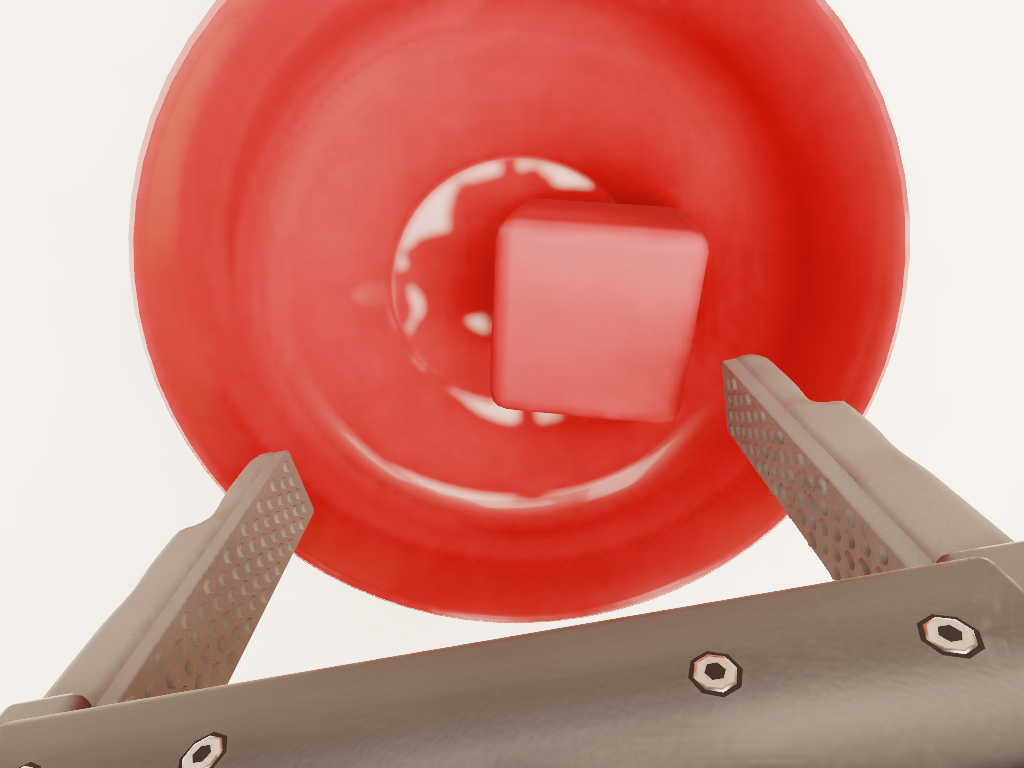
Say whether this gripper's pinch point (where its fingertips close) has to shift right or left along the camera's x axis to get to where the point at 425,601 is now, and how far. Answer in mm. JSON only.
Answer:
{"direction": "left", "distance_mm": 25}

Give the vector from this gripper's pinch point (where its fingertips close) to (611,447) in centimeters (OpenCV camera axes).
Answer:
(3.6, 0.8, 5.5)

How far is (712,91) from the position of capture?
155mm

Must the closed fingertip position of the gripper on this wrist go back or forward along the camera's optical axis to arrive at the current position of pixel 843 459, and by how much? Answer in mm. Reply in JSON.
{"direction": "back", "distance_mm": 54}

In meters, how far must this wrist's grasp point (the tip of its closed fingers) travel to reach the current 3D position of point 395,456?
0.066

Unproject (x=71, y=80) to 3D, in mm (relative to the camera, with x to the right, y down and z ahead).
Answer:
(-129, -89, 174)

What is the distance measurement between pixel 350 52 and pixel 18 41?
0.341 feet

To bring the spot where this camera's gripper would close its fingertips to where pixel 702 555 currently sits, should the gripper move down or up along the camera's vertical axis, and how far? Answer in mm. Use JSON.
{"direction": "down", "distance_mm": 38}

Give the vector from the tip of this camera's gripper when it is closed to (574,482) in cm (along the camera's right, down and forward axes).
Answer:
(2.3, 2.1, 5.7)

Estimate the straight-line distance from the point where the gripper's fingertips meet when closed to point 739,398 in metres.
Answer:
0.057

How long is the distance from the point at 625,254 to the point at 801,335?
0.232ft

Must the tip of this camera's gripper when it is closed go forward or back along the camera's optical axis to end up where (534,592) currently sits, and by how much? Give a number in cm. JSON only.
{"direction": "forward", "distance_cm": 3.8}

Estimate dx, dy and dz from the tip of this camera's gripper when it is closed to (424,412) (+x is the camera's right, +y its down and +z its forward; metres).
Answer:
(-0.029, -0.004, 0.053)

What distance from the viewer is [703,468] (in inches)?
7.62

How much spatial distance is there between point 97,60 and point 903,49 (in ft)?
0.768

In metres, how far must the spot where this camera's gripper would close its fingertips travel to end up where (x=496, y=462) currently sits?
0.060

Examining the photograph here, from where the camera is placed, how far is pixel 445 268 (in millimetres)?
190

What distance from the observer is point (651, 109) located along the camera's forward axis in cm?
16.3

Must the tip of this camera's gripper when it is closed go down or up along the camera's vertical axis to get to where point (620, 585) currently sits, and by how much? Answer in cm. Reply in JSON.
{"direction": "down", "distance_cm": 4.9}

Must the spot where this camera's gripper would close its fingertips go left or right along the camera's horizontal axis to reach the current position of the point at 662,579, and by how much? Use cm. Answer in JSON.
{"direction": "right", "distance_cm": 4.8}
